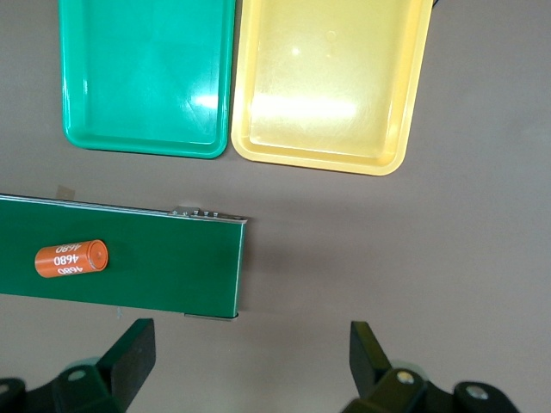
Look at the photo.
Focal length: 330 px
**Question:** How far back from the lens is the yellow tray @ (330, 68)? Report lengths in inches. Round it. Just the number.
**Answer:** 20

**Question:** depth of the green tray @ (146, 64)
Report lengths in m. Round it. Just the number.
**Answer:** 0.51

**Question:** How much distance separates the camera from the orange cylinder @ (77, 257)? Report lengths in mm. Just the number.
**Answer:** 464

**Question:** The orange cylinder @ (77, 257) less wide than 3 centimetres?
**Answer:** No.

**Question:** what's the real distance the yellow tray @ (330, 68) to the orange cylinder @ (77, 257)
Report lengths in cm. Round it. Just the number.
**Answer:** 46

